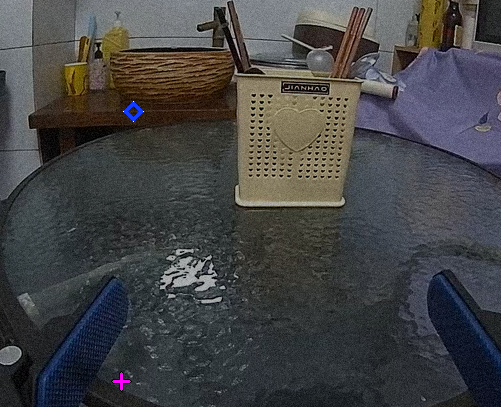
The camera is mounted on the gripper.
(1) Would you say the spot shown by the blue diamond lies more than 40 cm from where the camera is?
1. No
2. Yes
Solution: 2.
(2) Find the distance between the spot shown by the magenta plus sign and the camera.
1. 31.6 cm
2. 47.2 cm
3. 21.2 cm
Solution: 3.
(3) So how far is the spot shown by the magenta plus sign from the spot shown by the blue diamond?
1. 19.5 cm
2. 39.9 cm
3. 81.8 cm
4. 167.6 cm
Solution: 3.
